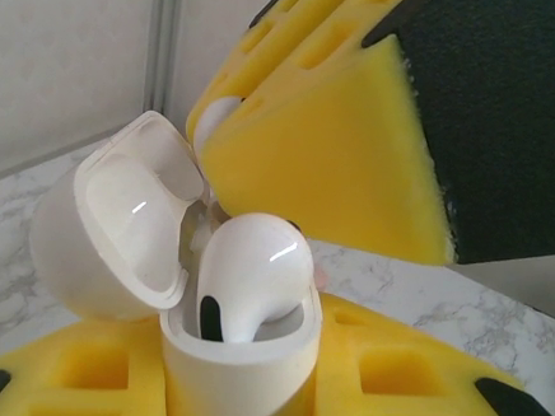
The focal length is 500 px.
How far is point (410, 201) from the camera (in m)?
0.068
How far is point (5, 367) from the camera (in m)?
0.063
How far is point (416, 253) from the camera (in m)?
0.072
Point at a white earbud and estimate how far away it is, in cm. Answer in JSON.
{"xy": [255, 280], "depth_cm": 6.2}
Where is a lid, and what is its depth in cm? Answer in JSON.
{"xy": [105, 232], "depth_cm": 5.8}
